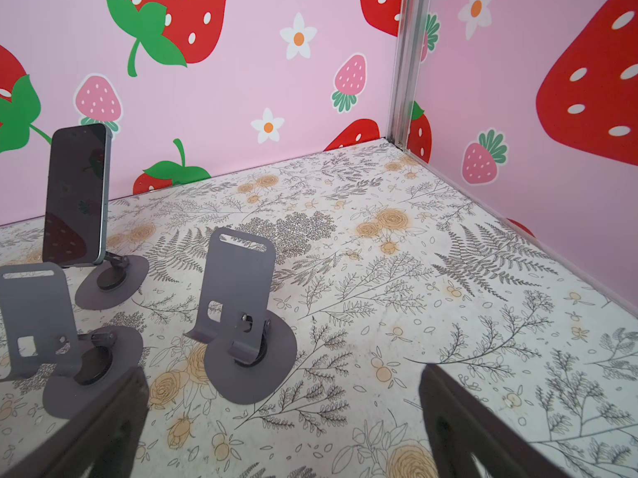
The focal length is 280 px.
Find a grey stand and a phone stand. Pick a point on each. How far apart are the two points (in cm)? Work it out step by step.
Grey stand: at (93, 299), depth: about 33.2 cm
Phone stand: at (251, 351), depth: about 20.6 cm
Offset in the image plane: about 20.3 cm
Depth offset = 33.2 - 20.6 = 12.6 cm
Distance = sqrt(offset in the image plane^2 + depth offset^2) = sqrt(20.3^2 + 12.6^2) = 23.9 cm
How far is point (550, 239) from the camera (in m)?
0.36
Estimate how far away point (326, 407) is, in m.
0.22
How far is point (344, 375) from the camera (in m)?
0.24
